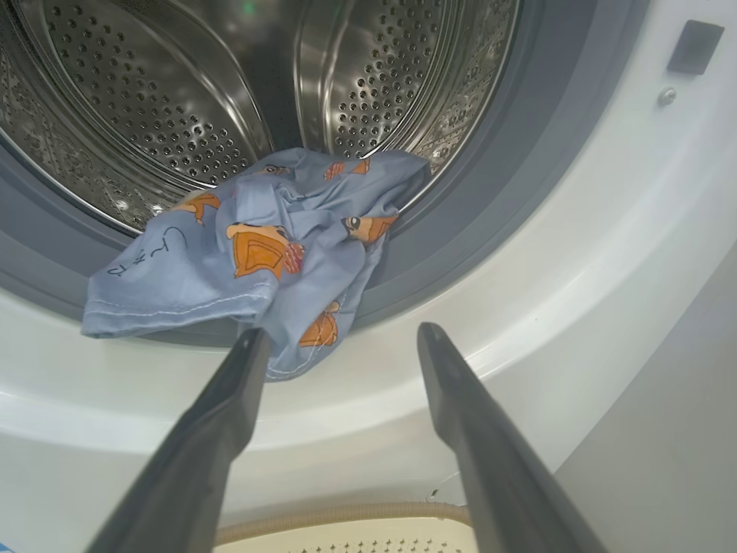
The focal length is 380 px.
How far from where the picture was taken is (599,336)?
0.225 metres

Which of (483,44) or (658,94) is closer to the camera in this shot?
(658,94)

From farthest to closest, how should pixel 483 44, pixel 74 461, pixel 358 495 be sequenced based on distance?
pixel 483 44 > pixel 358 495 > pixel 74 461

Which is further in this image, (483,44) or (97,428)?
(483,44)

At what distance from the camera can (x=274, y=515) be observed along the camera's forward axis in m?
0.285

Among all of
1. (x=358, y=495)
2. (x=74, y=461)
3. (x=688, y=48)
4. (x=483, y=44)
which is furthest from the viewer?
(x=483, y=44)

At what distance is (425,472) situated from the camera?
28.2cm

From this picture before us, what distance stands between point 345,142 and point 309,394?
0.373m

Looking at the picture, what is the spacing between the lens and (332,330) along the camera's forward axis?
188 millimetres

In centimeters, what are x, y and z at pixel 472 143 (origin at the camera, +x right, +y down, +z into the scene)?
(6.6, -8.5, 24.2)

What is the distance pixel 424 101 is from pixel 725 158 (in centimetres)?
36.5

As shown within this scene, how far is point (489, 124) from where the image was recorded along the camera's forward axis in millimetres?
224

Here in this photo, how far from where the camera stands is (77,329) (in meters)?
0.173

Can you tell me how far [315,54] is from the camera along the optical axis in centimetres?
42.9

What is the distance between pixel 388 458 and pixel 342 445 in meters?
0.035

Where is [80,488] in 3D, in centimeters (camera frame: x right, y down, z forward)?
(-17.6, 13.1, 22.0)

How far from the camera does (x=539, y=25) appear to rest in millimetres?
177

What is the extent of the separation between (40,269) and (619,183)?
0.271 meters

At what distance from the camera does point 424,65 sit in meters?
0.464

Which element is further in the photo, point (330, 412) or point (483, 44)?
point (483, 44)

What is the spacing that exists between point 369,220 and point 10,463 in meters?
0.249

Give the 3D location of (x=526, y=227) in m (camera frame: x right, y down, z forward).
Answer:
(0.079, -0.025, 0.193)

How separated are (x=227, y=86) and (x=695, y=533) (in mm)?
737
